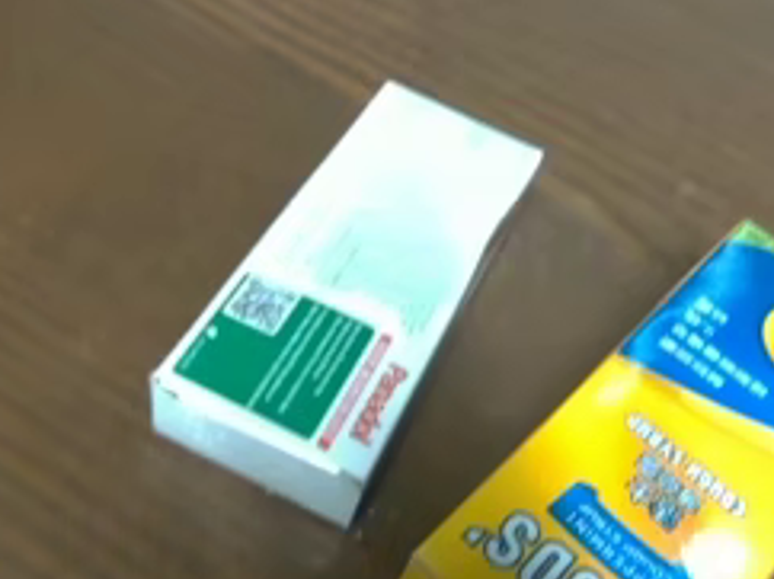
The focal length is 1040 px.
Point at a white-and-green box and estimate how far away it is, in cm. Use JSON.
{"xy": [289, 375], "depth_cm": 23.1}
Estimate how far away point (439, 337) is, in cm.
24.6
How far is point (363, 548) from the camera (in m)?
0.237
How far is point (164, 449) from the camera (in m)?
0.239
